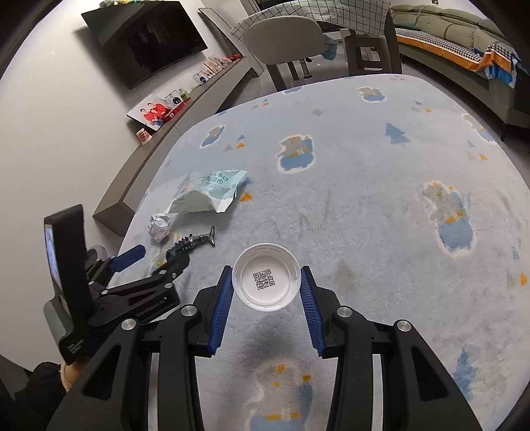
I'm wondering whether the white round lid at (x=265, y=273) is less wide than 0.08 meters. yes
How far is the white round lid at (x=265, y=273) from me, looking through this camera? about 12 centimeters
